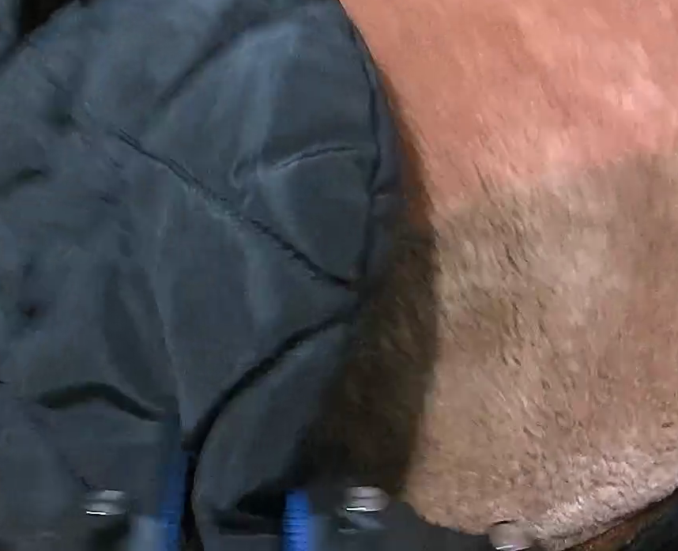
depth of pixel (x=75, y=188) Approximately 15.2 cm
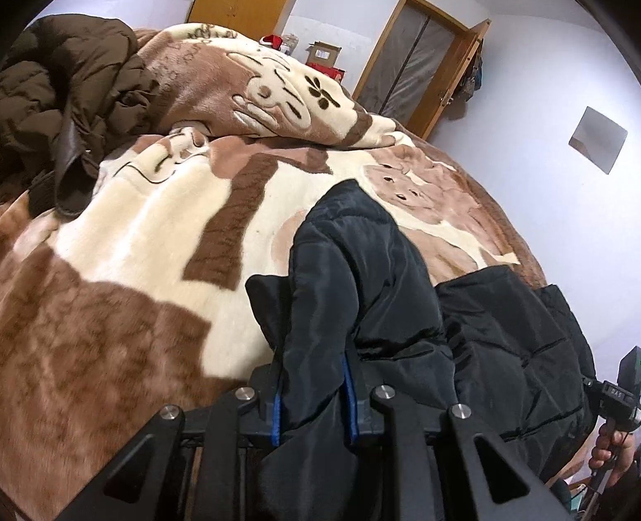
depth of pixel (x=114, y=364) Approximately 16.0 cm
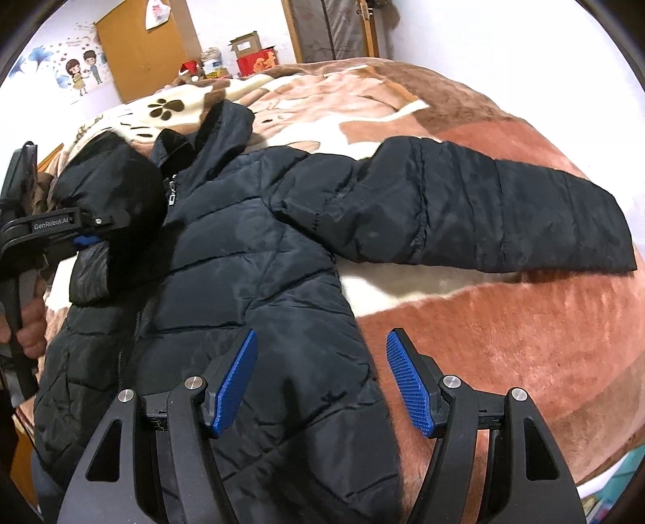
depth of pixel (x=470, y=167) Approximately 20.6 cm
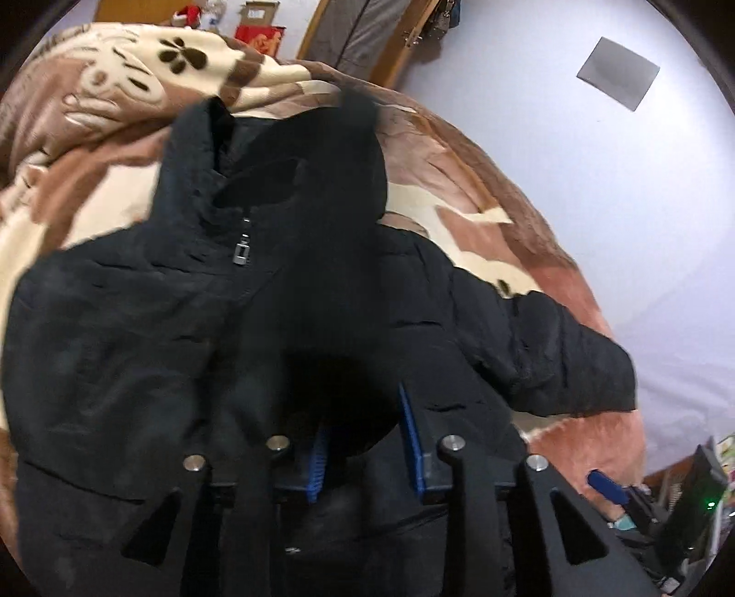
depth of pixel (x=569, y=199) Approximately 97.3 cm
